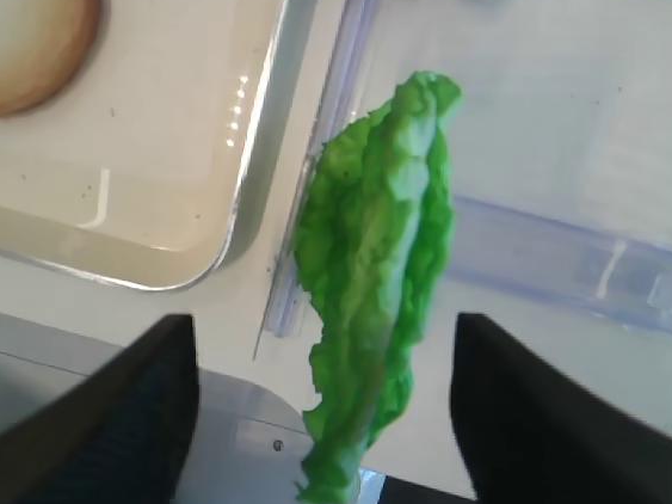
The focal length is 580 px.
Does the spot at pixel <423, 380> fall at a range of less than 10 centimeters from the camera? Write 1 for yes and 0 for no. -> 0
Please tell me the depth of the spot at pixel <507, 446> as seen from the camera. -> Somewhere near 9.3 centimeters.
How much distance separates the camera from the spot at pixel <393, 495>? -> Its depth is about 54.1 centimeters.
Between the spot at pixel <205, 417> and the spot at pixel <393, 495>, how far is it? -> About 18.4 centimeters, straight-line.
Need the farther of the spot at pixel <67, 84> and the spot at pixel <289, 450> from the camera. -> Farther: the spot at pixel <289, 450>
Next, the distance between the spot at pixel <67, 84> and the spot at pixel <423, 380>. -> I'd say 19.3 centimeters.
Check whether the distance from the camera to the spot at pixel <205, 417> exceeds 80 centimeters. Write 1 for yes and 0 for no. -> 0
